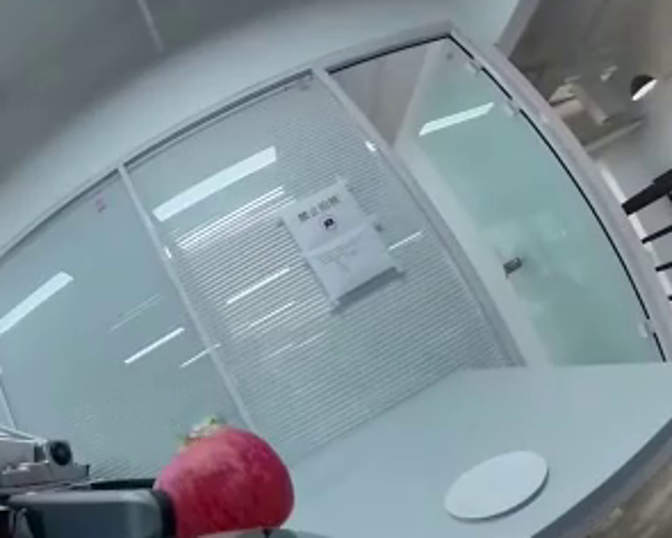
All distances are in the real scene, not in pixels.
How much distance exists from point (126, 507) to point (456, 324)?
1477 mm

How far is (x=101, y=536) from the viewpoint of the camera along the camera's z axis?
0.103m

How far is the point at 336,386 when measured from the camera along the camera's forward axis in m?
1.326

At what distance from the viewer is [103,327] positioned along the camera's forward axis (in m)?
1.320

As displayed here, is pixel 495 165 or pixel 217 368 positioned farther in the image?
pixel 495 165

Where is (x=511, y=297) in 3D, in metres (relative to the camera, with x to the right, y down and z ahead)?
(1.012, 0.126, 1.945)

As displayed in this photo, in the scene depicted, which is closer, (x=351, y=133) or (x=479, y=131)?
(x=351, y=133)

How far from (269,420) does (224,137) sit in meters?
1.351

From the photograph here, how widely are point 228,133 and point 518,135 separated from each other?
157.4cm

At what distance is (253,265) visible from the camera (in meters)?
1.462

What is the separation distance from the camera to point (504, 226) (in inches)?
73.57

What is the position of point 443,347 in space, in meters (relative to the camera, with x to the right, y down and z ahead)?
(0.455, 0.312, 1.415)

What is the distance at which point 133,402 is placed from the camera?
1227 mm

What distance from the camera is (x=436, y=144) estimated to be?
1.892 meters

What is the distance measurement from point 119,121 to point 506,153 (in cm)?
211.2

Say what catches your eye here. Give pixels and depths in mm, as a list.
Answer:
- plate (495, 484): 414 mm
- apple (224, 484): 134 mm

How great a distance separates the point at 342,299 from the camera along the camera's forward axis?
1.444m

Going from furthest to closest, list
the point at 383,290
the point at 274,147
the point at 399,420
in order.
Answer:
1. the point at 274,147
2. the point at 383,290
3. the point at 399,420
